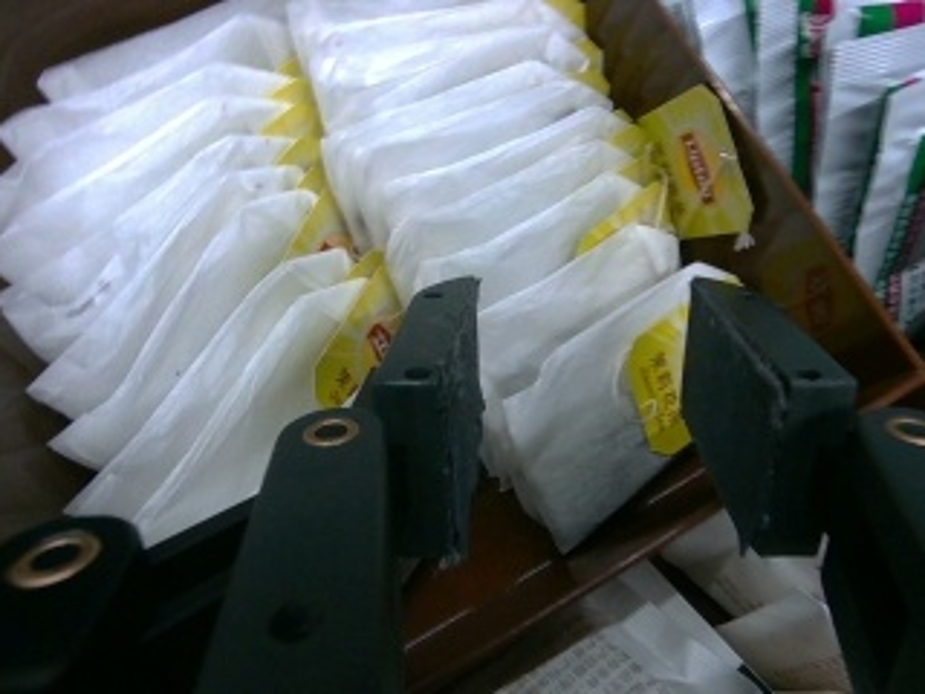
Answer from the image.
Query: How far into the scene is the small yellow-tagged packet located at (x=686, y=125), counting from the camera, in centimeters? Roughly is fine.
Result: 12 centimeters
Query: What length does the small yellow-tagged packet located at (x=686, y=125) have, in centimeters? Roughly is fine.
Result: 3 centimeters
